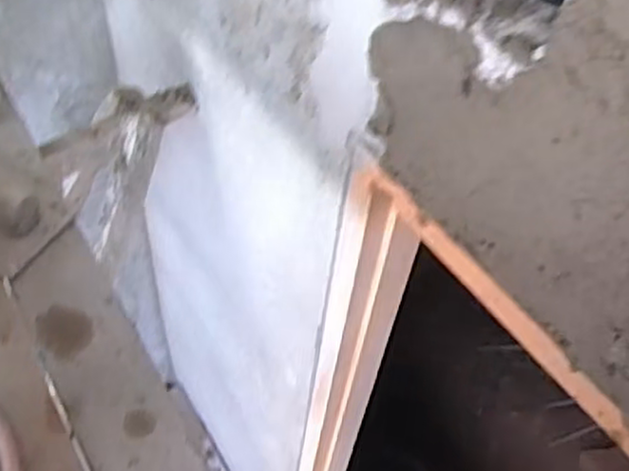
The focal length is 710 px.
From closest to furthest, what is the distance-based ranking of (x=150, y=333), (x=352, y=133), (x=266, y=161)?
1. (x=352, y=133)
2. (x=266, y=161)
3. (x=150, y=333)

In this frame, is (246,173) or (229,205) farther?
(229,205)

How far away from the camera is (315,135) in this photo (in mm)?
911

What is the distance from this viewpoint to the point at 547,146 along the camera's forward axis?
582 millimetres

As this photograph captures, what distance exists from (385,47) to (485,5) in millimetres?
97

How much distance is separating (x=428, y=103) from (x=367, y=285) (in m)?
0.395

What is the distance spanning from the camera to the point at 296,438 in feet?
5.367

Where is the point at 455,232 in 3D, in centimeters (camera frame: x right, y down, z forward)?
(13.7, -0.3, 73.8)

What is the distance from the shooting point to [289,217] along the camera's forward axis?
1.114 metres

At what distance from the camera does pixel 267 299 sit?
1.390 metres

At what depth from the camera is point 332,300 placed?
1.106m

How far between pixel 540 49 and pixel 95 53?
1221mm

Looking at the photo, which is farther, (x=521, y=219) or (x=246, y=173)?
(x=246, y=173)

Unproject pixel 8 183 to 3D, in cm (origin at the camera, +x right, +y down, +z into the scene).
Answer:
(-42.3, -7.2, 93.1)

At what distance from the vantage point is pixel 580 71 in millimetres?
527

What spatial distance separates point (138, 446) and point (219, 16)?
24.07 inches

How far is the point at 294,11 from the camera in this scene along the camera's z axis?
2.784 feet

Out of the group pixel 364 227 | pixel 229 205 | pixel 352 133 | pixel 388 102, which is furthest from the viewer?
pixel 229 205

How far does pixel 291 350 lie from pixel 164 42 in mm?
626

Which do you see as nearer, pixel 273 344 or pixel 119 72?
pixel 273 344

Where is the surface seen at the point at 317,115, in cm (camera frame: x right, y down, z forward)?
(0.1, -14.7, 87.9)

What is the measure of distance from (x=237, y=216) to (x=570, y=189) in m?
0.851

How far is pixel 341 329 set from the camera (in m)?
1.125
